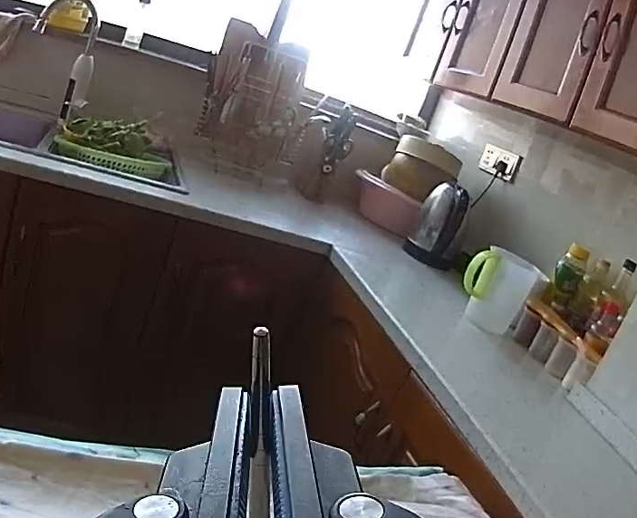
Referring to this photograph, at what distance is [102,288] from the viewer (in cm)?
119.0

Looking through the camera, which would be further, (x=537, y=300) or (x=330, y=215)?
(x=330, y=215)

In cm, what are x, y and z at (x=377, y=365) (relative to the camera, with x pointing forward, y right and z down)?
(102.8, 11.1, 19.7)

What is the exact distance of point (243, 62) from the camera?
4.746ft

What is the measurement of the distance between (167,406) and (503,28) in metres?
1.308

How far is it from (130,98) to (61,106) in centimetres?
20.6

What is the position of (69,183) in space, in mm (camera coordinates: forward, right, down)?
(1067, -511, -158)

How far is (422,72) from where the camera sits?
1.645 meters

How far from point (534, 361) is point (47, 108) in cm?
144.4

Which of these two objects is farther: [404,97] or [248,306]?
[404,97]

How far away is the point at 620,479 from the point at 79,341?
1158mm

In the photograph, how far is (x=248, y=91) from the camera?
1.484 meters

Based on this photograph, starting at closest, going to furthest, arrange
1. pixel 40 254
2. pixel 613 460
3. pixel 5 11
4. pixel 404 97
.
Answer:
pixel 613 460
pixel 40 254
pixel 5 11
pixel 404 97

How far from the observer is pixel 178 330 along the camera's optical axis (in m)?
1.288

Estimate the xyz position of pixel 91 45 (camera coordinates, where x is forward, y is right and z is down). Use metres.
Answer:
(1.371, -0.611, -0.593)

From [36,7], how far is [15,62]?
231 millimetres

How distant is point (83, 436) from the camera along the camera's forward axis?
133.0 centimetres

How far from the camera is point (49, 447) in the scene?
1.459 feet

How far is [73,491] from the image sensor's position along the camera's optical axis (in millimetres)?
428

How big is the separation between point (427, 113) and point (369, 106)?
0.805 feet

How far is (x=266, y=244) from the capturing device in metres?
1.264

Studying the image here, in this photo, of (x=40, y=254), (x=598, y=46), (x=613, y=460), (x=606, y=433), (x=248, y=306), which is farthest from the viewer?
(x=248, y=306)

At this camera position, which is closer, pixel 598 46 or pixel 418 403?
pixel 418 403
